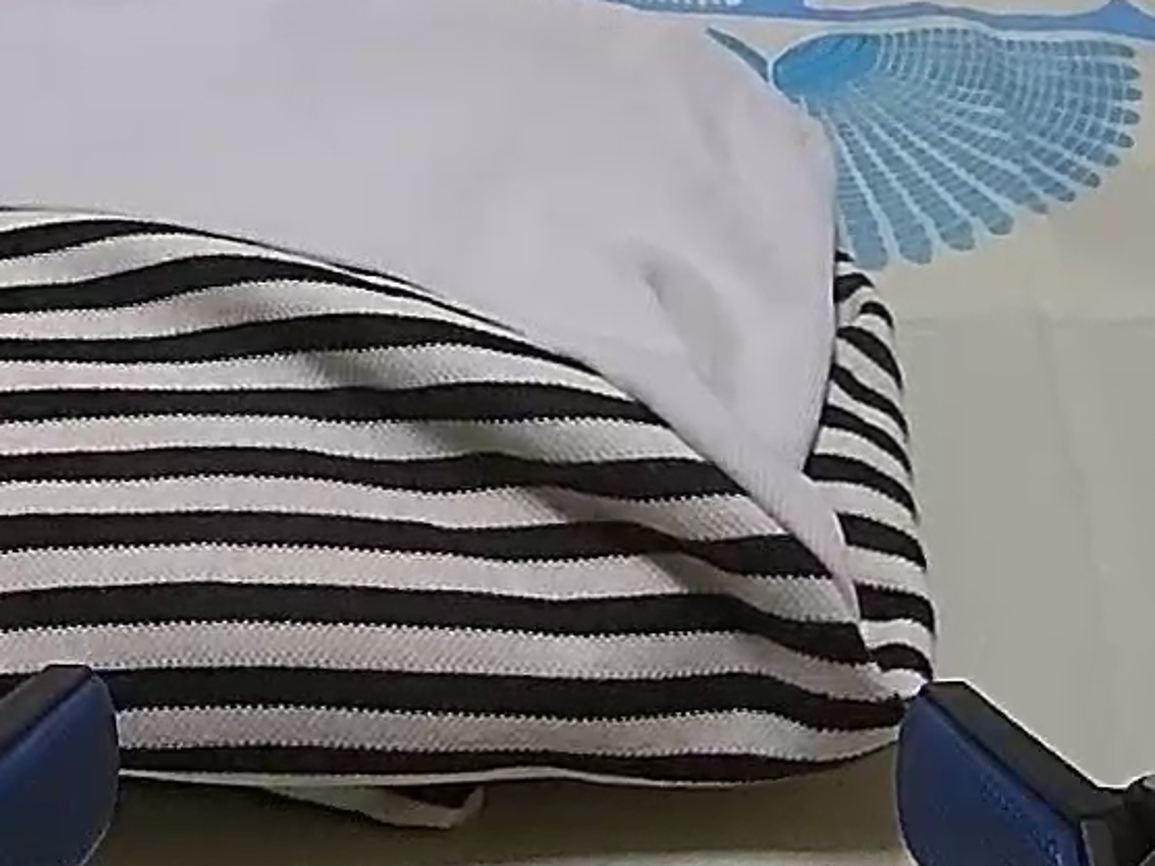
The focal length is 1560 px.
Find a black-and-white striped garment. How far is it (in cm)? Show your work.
Pixel: (343, 538)
Edges: (249, 780), (275, 251)
Apparent size = sqrt((275 - 249)^2 + (780 - 251)^2) = 530 px
Actual size: about 10.5 cm
Distance from the camera = focal length * actual size / apparent size = 1560 * 10.5 / 530 = 30.9 cm
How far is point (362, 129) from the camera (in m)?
0.360
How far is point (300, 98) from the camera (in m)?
0.368
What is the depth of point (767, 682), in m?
0.280
